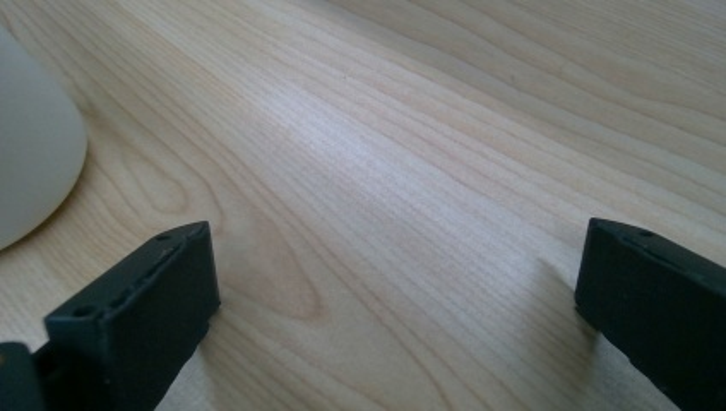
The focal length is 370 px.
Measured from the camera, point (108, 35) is 14.1 centimeters away.
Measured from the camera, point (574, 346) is 9.1 centimeters away.
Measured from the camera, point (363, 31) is 14.2 centimeters away.
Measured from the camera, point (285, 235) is 10.4 centimeters away.
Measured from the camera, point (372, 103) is 12.6 centimeters away.
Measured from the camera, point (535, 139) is 11.9 centimeters away.
